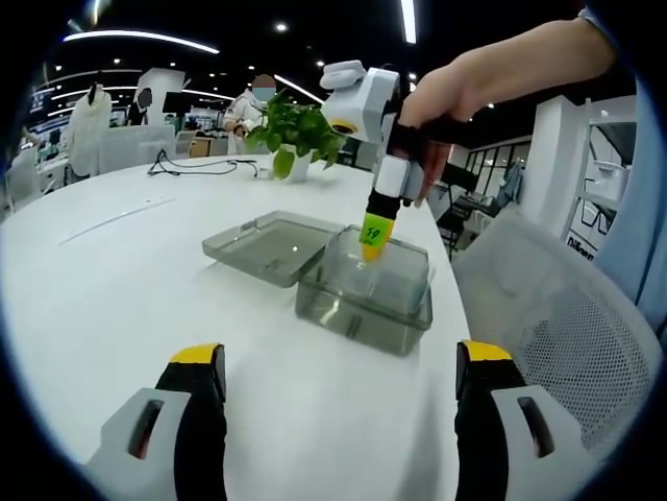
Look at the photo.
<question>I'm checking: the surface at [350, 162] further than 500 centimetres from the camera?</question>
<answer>no</answer>
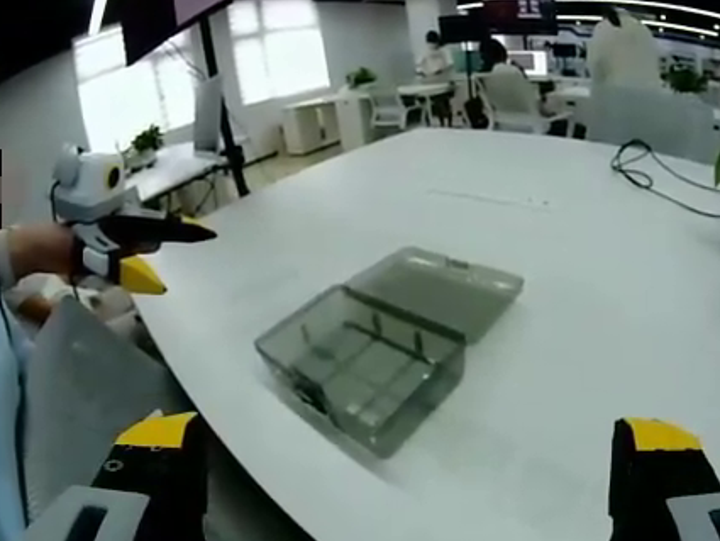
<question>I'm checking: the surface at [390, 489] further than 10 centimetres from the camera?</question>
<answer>yes</answer>
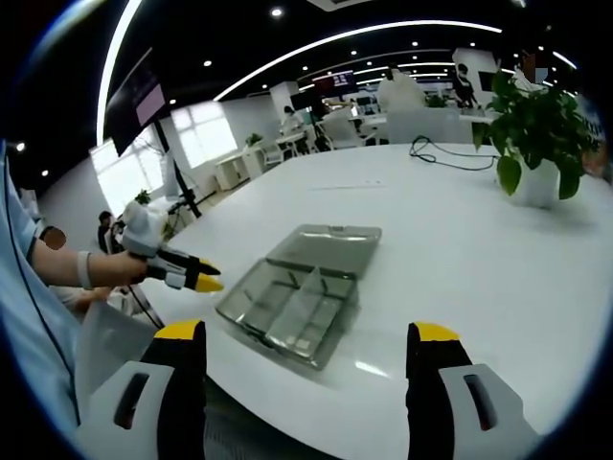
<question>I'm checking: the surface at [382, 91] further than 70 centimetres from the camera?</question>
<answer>yes</answer>
